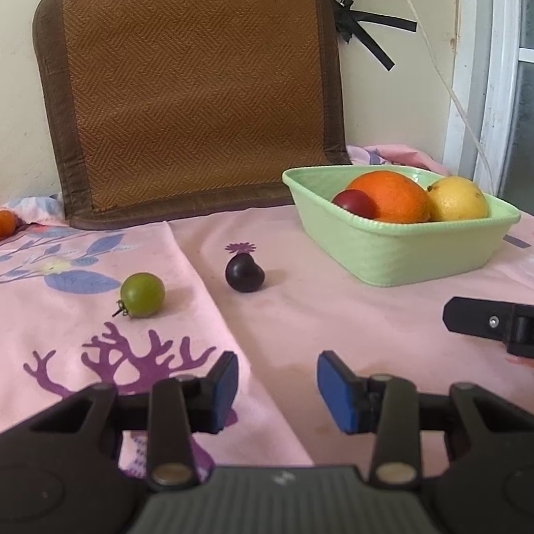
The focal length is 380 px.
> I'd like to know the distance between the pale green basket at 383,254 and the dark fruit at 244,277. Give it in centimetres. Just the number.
9.2
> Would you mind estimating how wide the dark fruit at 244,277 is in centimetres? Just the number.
2.2
